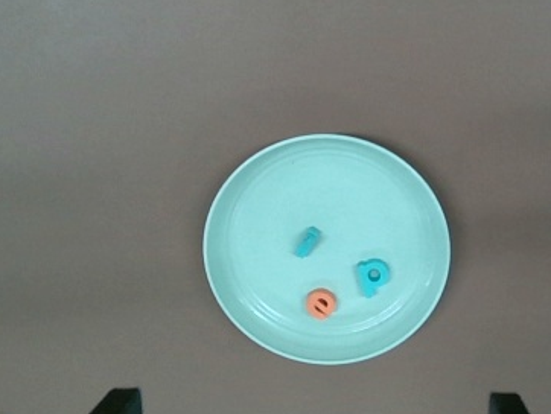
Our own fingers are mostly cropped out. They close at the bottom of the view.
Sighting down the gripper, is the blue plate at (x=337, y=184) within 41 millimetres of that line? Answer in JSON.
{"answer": true}
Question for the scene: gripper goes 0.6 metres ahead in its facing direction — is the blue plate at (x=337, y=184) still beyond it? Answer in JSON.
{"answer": false}
